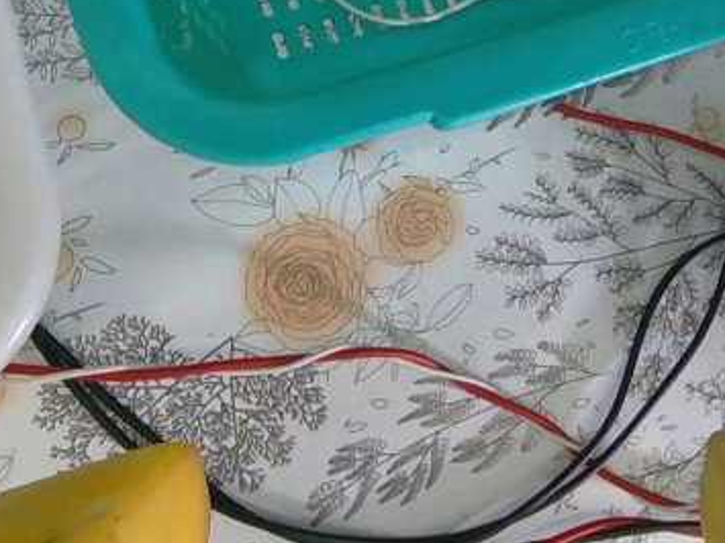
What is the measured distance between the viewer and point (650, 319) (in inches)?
11.02

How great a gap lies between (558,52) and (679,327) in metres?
0.150

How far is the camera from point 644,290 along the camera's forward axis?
28.1 centimetres

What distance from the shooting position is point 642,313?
0.280 meters

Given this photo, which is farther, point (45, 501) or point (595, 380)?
point (595, 380)

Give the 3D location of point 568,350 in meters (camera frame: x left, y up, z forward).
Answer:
(-0.072, -0.027, 0.277)

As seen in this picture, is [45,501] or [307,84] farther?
[307,84]

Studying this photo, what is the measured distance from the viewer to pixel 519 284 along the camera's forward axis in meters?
0.275

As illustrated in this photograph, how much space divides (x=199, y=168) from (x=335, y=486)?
11.2 centimetres

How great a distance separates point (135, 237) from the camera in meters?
0.260

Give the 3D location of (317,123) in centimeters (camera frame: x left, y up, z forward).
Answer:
(0.9, 3.0, 16.2)

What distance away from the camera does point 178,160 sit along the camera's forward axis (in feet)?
0.860

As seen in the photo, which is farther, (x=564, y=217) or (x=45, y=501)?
(x=564, y=217)

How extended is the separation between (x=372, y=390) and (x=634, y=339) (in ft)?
0.308

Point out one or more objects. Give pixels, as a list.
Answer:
- white cable [391, 21]

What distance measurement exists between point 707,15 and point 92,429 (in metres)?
0.211

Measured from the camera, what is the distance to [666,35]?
6.82 inches

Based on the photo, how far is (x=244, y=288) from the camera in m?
0.263
